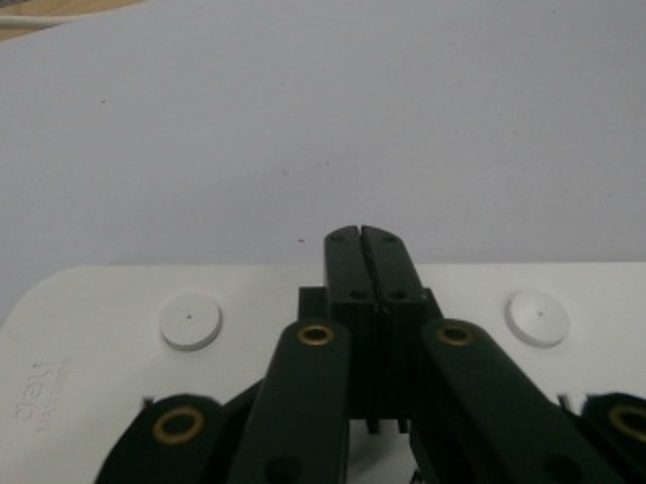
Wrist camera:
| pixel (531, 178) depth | 17.9 centimeters |
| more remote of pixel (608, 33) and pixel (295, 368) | pixel (608, 33) |
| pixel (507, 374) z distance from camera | 6.1 centimeters |
